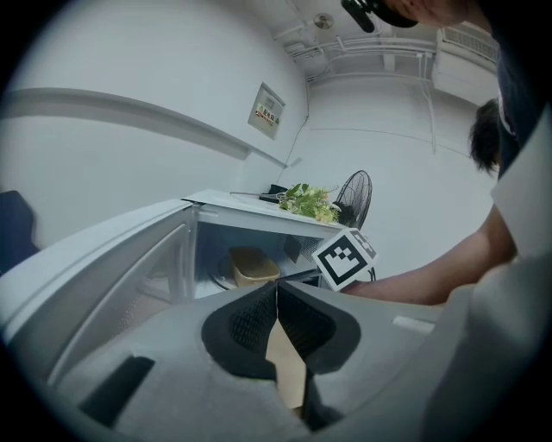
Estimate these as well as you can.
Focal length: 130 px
Q1. Which object lies further away from the lens, pixel (191, 171) or the container at (253, 266)?
A1. pixel (191, 171)

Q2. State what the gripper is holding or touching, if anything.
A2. The gripper doesn't appear to be holding anything.

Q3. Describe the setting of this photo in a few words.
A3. A white-walled indoor room

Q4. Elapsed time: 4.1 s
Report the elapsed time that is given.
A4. The elapsed time is 4.1 s.

Q5. Which is more close to camera, pixel (247, 109) or pixel (259, 154)?
A5. pixel (247, 109)

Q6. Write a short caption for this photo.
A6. Gripper facing an open white appliance

